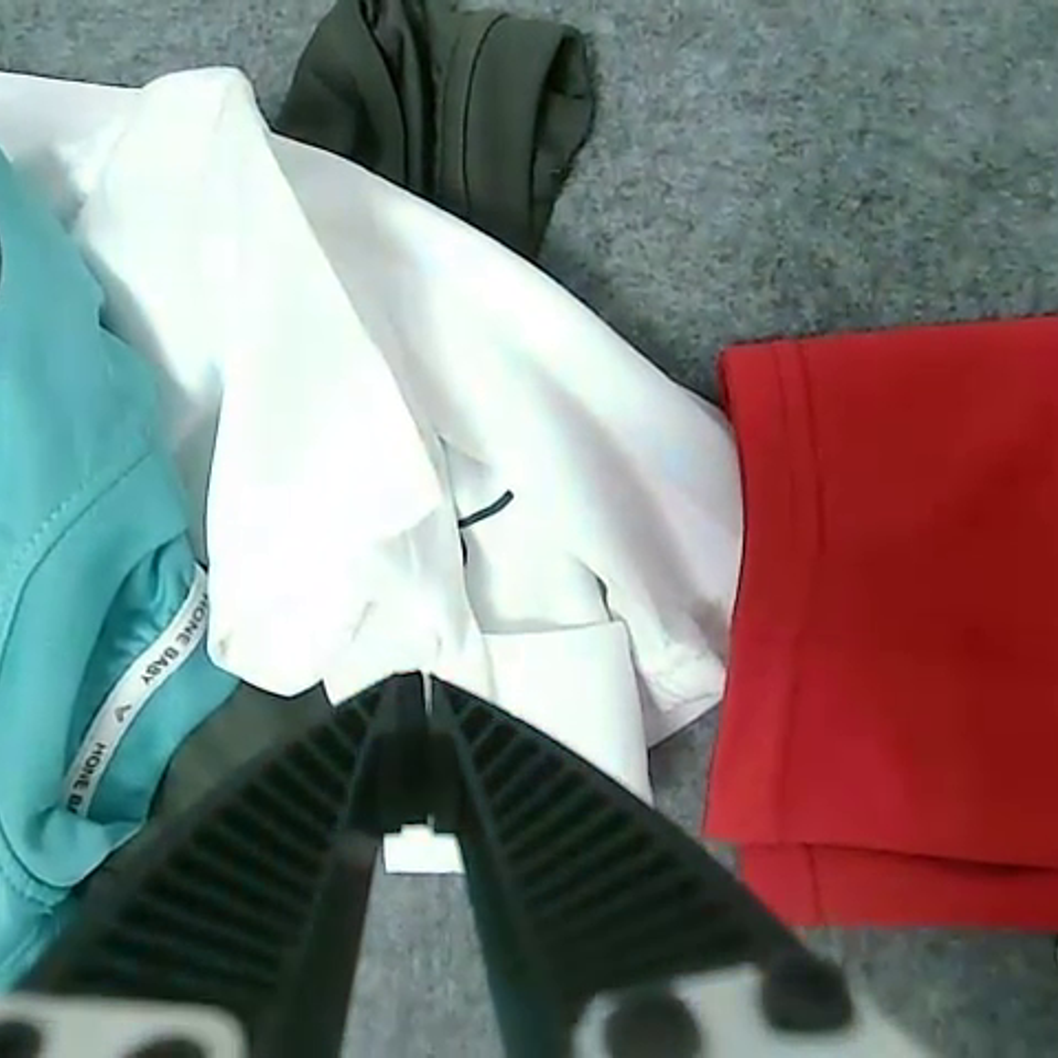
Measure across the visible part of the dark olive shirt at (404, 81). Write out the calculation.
Actual size ~ 7.9 cm
Opposite edges: (309, 41), (577, 154)
Size in pixels = sqrt((577 - 309)**2 + (154 - 41)**2) = 291 px
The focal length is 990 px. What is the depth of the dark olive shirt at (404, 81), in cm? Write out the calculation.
Depth = focal length * actual size / size in pixels = 990 * 7.9 / 291 = 26.9 cm
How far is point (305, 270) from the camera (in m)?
0.208
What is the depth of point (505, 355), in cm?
23.9
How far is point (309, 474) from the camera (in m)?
0.217
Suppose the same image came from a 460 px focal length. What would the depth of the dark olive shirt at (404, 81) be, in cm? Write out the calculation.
Depth = focal length * actual size / size in pixels = 460 * 7.9 / 291 = 12.5 cm
